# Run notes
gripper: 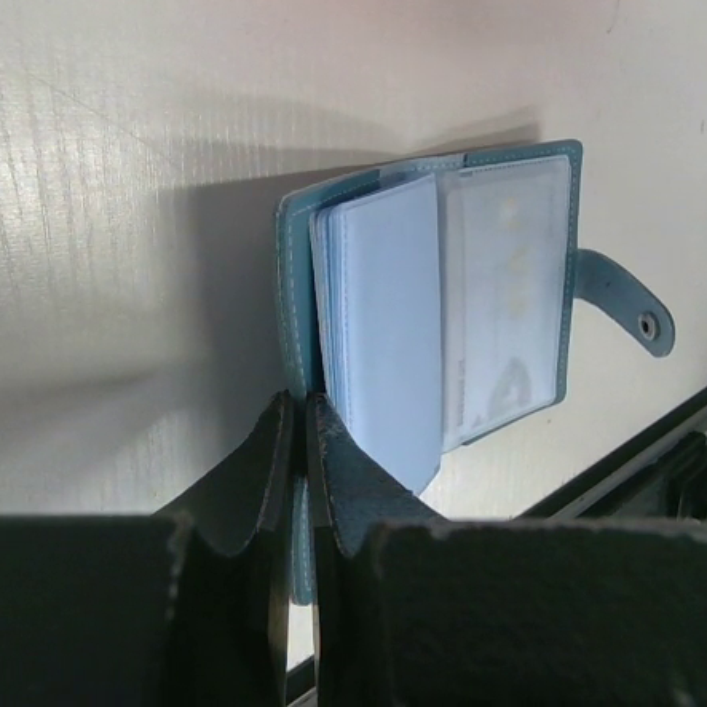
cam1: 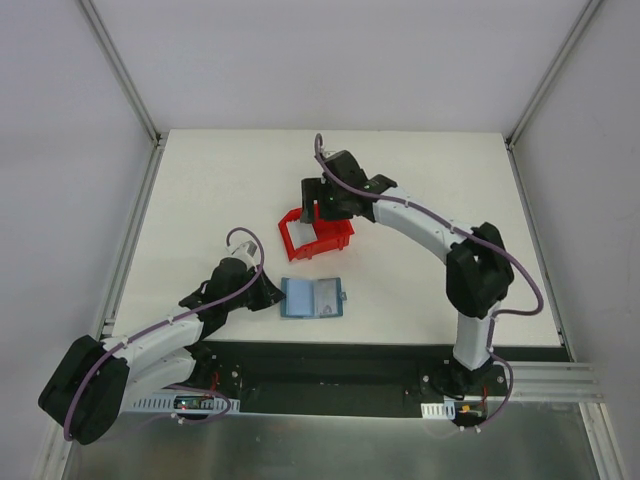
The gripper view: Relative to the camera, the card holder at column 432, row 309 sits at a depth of 0.178 m.
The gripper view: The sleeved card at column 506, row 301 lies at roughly 0.209 m from the camera.
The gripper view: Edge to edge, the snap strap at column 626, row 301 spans 0.016 m.
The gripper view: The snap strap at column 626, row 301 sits 0.223 m from the camera.
